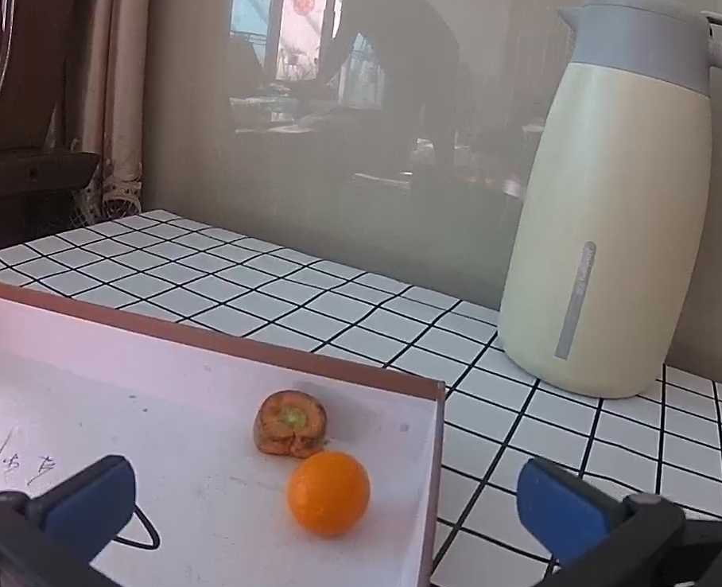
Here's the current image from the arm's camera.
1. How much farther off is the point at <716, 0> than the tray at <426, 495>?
Roughly 16.9cm.
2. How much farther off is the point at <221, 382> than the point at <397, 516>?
Roughly 5.1cm.
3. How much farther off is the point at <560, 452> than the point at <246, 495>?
Roughly 6.8cm.
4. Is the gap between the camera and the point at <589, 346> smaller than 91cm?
Yes
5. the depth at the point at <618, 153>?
33.8cm, roughly.
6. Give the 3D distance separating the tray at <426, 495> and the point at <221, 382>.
The distance is about 13.3cm.
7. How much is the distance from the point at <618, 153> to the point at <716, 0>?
Around 21.2cm.
